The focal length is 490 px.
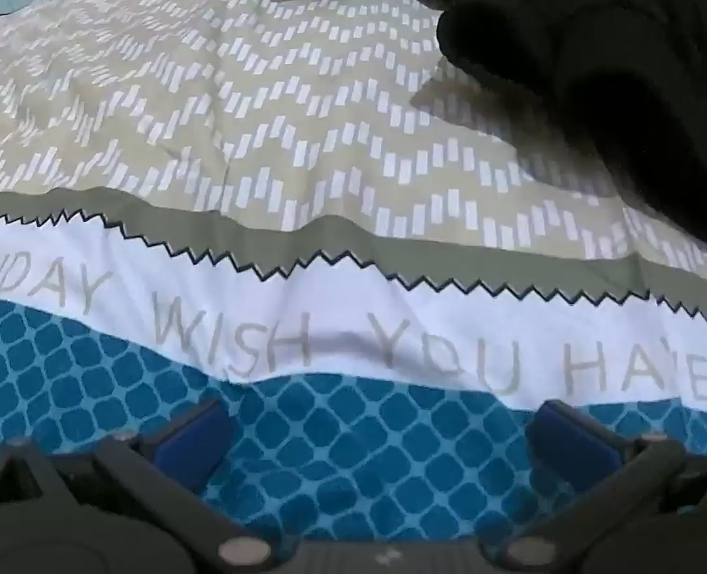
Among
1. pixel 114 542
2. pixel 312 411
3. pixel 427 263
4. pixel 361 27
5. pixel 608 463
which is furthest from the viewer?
pixel 361 27

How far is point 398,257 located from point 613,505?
102 millimetres

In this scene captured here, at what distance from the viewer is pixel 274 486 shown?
111 millimetres

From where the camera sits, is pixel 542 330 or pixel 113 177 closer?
pixel 542 330

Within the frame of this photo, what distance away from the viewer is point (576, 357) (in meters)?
0.129

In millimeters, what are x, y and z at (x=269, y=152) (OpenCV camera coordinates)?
(-32, -51, 179)

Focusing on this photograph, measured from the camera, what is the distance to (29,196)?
16.1cm

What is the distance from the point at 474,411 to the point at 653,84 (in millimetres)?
132

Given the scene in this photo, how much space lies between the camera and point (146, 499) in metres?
0.070

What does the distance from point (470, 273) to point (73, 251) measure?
0.132 metres

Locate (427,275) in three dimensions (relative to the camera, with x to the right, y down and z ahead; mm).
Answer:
(22, -4, 147)

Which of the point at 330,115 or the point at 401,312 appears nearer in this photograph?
the point at 401,312

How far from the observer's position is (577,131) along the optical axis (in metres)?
0.188

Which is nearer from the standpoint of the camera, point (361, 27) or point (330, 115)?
point (330, 115)

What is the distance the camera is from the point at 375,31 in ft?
0.779

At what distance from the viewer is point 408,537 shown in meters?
0.103

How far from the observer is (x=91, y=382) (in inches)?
4.85

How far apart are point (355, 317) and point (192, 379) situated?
4.9cm

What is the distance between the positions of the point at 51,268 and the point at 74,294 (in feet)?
0.057

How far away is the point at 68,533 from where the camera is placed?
0.056 m

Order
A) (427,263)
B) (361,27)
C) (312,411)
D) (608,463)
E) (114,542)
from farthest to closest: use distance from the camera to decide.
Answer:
1. (361,27)
2. (427,263)
3. (312,411)
4. (608,463)
5. (114,542)

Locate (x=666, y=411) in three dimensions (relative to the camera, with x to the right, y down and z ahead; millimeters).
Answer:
(90, 36, 117)

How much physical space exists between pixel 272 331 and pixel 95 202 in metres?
0.088
